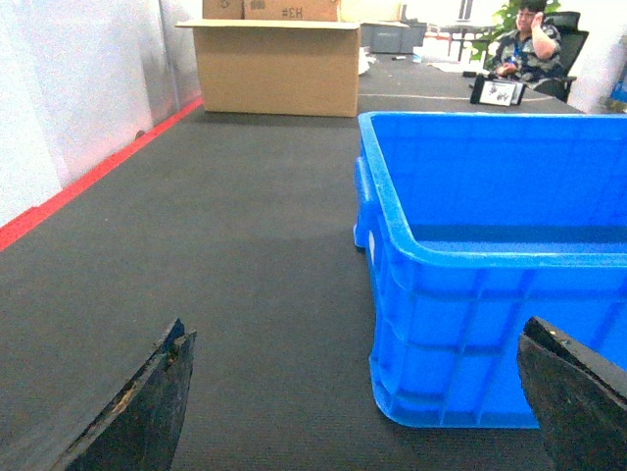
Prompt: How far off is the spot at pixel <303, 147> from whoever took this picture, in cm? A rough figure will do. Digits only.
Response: 90

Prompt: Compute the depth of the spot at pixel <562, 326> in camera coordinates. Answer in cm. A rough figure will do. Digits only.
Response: 26

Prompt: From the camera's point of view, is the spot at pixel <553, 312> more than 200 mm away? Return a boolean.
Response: true

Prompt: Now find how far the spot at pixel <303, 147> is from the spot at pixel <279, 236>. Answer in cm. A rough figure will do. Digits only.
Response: 39

